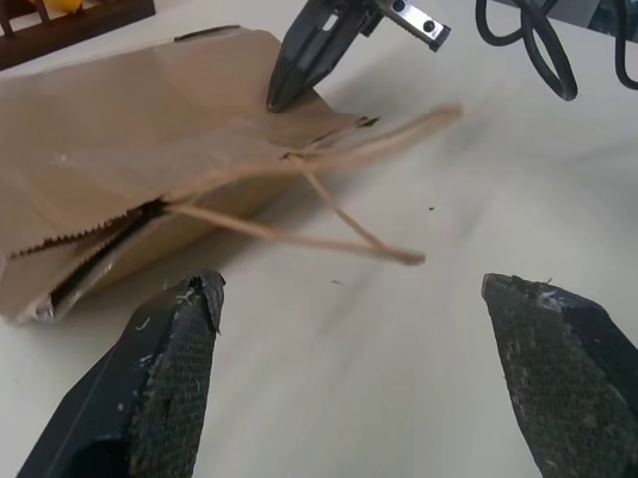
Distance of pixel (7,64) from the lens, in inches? 16.7 in.
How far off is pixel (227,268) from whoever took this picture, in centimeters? 26.9 cm.
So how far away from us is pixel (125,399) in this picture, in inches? 2.4 in.
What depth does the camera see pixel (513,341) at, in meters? 0.089 m.
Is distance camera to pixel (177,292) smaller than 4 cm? No.
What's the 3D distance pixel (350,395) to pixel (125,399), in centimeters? 17.4 cm.
